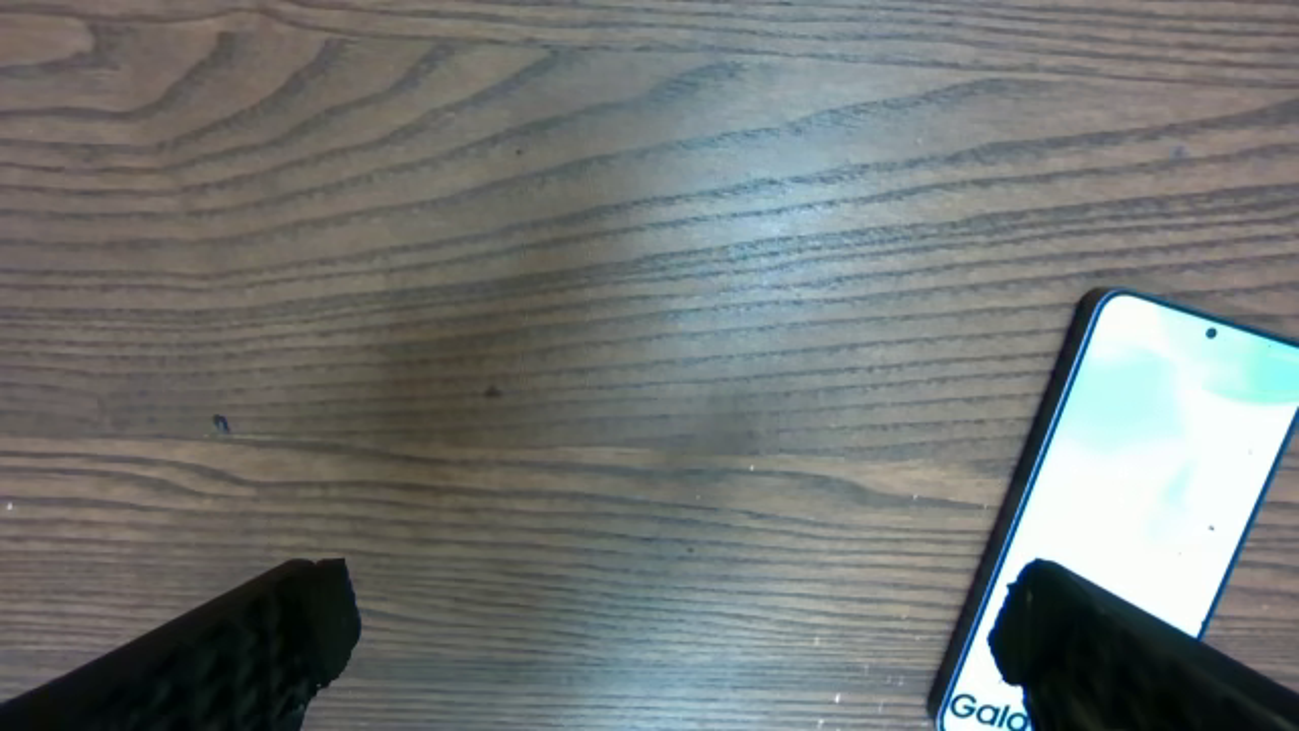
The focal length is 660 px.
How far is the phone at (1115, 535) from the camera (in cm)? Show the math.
Physical size ≈ 7.6 cm
Edges: (1009, 494), (1226, 578)
Size in the image = √((1226 − 1009)² + (578 − 494)²) = 233 px
Distance = focal length × physical size ÷ size in the image = 660 × 7.6 ÷ 233 = 21.5 cm
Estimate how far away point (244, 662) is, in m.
0.071
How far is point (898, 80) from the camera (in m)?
0.195
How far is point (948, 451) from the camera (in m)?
0.212
